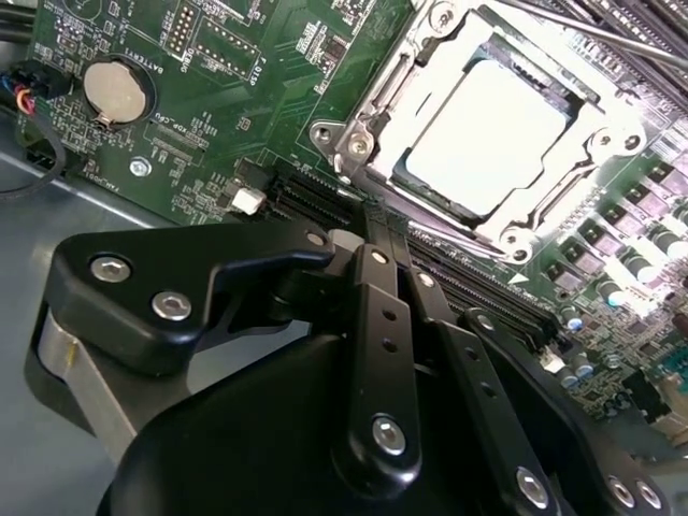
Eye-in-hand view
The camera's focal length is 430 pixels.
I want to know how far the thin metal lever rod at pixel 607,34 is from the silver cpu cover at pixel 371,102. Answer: 0.075 m
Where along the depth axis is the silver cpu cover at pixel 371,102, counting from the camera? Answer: 0.139 m
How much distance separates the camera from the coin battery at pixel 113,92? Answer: 0.139 m
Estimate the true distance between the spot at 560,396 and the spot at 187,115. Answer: 0.142 m
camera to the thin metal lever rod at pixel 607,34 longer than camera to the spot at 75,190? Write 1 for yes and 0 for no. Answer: 0
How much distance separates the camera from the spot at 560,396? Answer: 0.098 m
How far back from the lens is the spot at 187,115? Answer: 0.149 m
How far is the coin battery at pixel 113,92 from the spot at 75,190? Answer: 0.042 m
